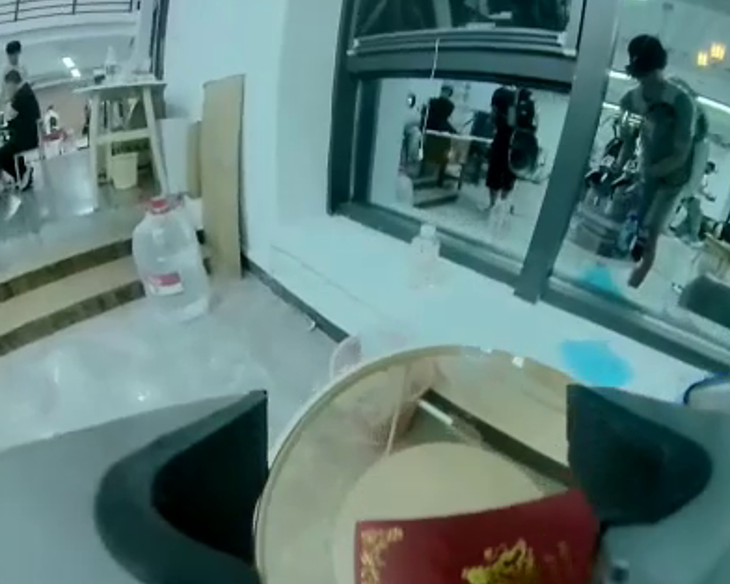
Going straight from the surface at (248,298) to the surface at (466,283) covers 96.5 centimetres.
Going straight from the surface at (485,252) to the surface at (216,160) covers 142.0 centimetres.
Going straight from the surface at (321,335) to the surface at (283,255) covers 35.7 centimetres.
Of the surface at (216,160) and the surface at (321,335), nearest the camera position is the surface at (321,335).
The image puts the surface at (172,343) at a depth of 101.5 centimetres.
